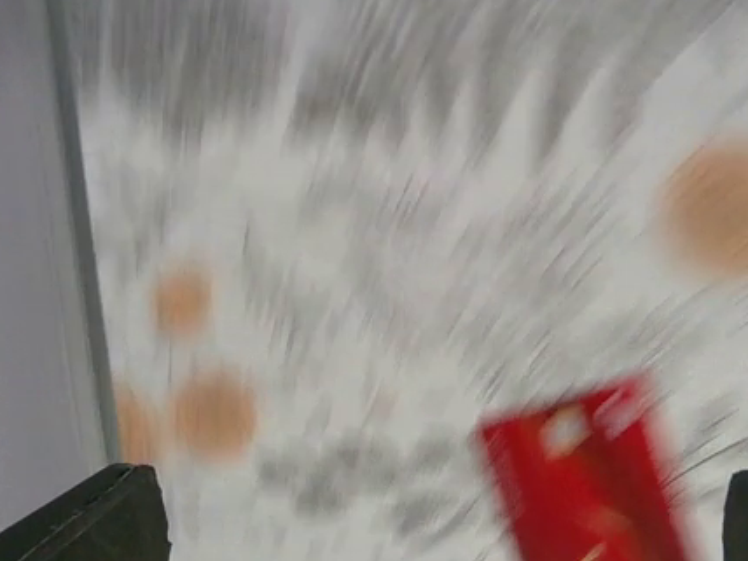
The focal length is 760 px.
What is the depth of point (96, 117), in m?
0.249
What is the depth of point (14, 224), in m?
0.263
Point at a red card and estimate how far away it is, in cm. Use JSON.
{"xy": [577, 464], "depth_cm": 23.3}
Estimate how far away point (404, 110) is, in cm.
23.7
